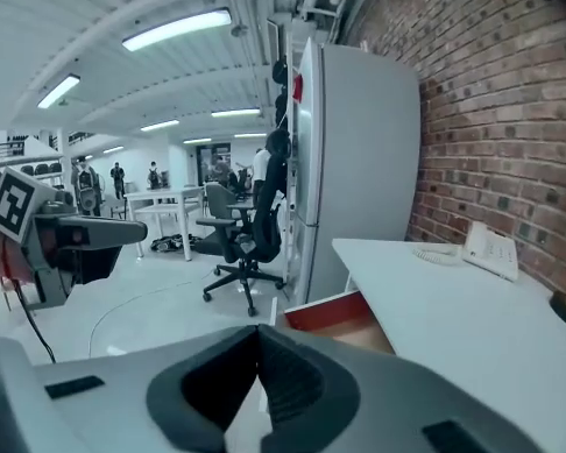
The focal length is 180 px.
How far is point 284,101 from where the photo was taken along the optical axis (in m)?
1.540

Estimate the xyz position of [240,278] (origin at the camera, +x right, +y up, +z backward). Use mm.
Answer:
(-310, -388, -1235)

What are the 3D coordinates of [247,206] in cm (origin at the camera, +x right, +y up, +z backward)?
(-30.2, 17.3, -148.3)

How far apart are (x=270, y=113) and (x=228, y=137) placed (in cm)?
118.3

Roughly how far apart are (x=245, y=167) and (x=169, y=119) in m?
2.371

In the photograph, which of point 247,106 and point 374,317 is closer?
point 374,317

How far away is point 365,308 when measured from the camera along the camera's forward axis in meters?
0.450

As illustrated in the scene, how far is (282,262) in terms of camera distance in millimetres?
1742

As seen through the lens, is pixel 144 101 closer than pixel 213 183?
No

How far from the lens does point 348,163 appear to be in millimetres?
722

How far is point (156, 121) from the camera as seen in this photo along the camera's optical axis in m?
3.447

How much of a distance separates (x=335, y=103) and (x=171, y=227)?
10.591 ft

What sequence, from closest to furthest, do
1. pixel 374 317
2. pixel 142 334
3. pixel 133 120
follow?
pixel 374 317 < pixel 142 334 < pixel 133 120

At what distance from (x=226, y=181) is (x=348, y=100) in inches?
158.01

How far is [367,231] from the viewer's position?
2.661ft

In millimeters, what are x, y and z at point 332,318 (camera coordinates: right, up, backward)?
(148, -261, -465)

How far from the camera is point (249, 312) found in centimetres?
106.9

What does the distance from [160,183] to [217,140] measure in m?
1.950

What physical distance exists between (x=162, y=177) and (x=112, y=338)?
4.511 meters

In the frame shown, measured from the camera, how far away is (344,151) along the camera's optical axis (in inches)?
27.86

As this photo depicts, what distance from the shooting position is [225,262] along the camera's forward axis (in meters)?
1.724

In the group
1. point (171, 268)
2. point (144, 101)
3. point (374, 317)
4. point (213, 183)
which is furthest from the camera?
point (144, 101)
